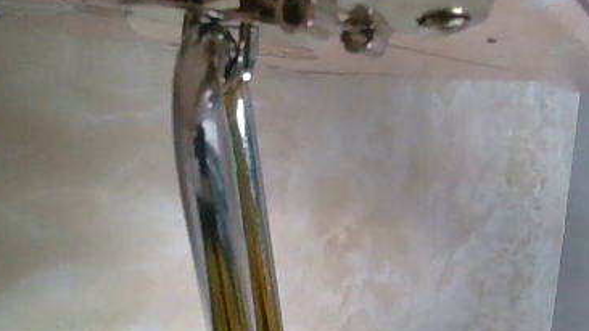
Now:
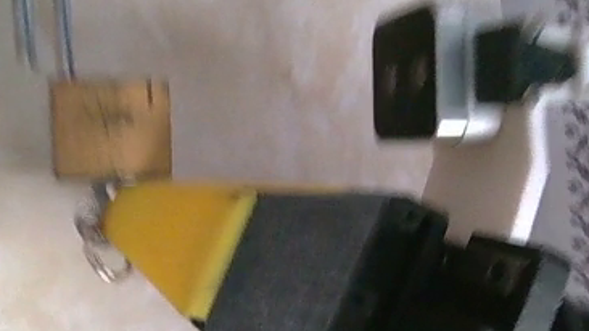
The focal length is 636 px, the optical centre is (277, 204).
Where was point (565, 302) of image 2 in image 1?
moved
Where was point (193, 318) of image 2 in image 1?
moved
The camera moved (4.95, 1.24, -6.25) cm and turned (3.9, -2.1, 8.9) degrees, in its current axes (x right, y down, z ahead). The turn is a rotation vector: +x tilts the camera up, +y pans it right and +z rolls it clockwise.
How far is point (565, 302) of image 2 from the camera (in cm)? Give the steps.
In image 1: it moved, so can't triangulate
Depth ≈ 19.2 cm
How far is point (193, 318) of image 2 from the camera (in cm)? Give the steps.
In image 1: it moved, so can't triangulate
Depth ≈ 14.9 cm
